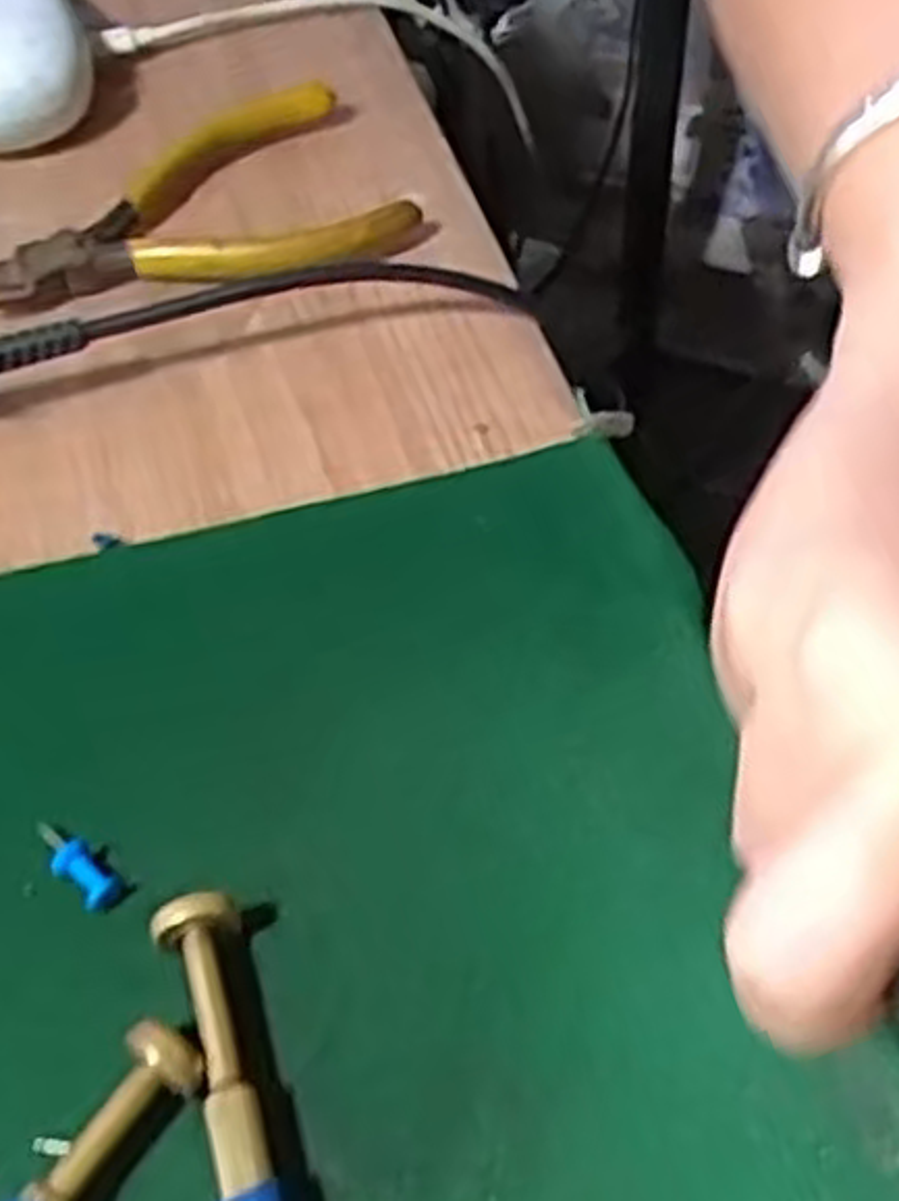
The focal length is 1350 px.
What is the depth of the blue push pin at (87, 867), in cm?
25.7
